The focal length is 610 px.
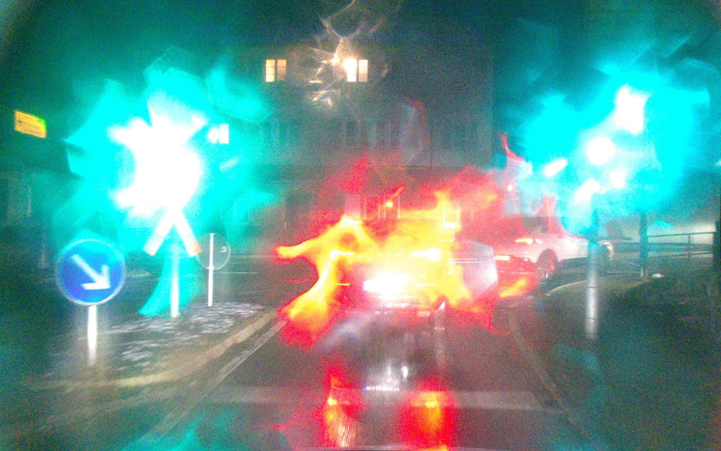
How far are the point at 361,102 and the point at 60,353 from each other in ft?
82.9

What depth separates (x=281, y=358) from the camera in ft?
23.6

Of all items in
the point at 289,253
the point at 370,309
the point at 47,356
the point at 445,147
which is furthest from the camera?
the point at 445,147

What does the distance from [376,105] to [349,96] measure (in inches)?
58.1

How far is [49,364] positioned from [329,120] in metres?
25.3

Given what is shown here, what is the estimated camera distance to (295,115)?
30.8 metres

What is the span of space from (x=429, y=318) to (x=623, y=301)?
7.34 meters

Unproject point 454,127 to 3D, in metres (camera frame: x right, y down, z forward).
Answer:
(4.41, -4.53, 30.50)

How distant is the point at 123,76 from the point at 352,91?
14314 mm

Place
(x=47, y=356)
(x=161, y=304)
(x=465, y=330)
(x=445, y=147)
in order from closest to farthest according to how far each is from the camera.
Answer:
(x=161, y=304)
(x=47, y=356)
(x=465, y=330)
(x=445, y=147)

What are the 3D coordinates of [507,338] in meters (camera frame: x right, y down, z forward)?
(1.95, 1.53, 8.38)

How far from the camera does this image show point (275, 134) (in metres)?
30.8

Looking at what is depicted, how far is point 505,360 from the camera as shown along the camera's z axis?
6928 millimetres

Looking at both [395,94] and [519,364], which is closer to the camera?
[519,364]

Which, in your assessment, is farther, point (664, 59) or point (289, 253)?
point (289, 253)

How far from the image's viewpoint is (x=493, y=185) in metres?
37.4

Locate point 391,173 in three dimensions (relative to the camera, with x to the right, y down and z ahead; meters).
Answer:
(1.25, -2.29, 30.48)

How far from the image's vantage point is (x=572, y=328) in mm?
8616

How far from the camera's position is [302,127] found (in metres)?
30.7

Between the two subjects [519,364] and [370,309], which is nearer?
[519,364]

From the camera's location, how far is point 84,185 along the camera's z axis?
2994cm

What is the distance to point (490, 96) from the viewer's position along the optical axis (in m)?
30.3

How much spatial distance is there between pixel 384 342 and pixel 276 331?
160 cm
